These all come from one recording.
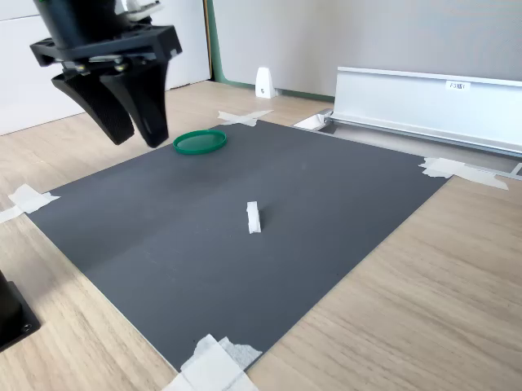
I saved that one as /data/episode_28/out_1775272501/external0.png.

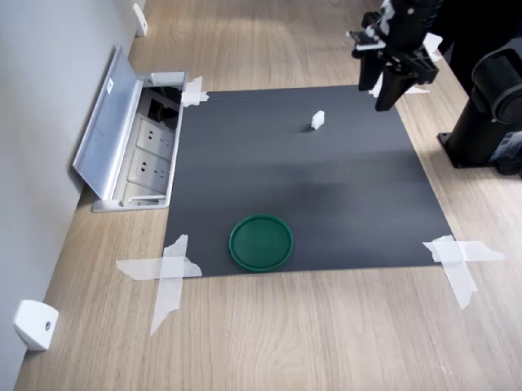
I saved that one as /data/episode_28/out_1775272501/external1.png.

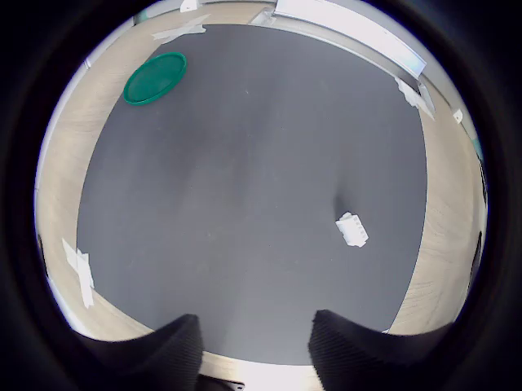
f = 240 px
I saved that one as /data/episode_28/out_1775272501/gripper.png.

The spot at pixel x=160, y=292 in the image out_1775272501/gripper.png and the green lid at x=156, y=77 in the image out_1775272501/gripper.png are 23 cm apart.
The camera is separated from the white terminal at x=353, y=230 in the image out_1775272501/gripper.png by 17 cm.
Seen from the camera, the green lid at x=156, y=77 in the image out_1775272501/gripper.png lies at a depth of 19 cm.
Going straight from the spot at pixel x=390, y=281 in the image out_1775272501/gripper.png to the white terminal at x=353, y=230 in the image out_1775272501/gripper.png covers 9 cm.
